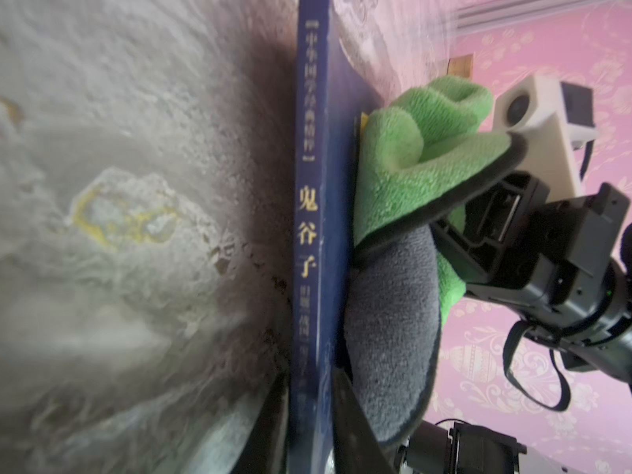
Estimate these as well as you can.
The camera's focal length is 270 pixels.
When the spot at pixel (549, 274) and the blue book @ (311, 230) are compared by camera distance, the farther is the spot at pixel (549, 274).
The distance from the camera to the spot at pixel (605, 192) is 13cm.
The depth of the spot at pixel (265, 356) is 11cm.
